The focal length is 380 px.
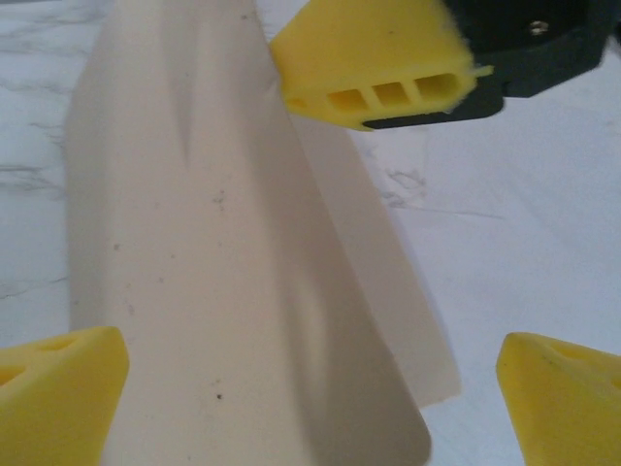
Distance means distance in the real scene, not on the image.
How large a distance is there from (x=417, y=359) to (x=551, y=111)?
35.1cm

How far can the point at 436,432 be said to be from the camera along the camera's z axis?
258mm

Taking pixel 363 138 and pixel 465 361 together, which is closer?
pixel 465 361

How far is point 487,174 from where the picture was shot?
0.379 m

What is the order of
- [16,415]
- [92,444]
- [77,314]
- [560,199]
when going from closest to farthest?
[16,415]
[92,444]
[77,314]
[560,199]

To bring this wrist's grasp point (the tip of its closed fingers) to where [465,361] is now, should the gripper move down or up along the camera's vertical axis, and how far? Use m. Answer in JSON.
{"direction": "down", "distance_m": 0.068}

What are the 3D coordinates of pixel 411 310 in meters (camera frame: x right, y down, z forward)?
(0.081, 0.062, 0.298)

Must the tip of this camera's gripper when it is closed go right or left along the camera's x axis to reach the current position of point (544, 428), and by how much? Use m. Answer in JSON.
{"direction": "right", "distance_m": 0.047}

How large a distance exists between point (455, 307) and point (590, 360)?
0.242 metres

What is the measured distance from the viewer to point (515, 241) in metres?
0.345

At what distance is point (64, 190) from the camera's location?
309 mm

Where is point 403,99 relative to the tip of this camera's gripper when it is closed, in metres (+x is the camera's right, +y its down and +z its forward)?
(0.025, -0.065, 0.008)

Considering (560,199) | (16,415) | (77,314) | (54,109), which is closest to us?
(16,415)

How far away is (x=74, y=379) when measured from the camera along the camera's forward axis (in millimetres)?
75

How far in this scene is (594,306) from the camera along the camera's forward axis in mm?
322

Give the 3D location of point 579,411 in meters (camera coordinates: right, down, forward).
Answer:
(0.048, 0.032, 0.067)

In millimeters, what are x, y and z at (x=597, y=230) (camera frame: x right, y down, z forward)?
(278, -1, 363)

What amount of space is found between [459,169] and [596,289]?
0.525ft

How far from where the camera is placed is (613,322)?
317 mm

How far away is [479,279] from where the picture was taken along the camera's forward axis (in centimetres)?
32.1

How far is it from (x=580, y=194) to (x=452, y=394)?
0.257 meters

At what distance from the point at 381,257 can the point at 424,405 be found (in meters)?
0.115

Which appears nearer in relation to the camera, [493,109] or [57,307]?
[493,109]

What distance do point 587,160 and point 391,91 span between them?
0.416m

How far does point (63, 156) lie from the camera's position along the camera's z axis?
32.3 cm

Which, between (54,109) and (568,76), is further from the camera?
(54,109)

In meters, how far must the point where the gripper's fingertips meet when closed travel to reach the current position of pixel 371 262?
0.224
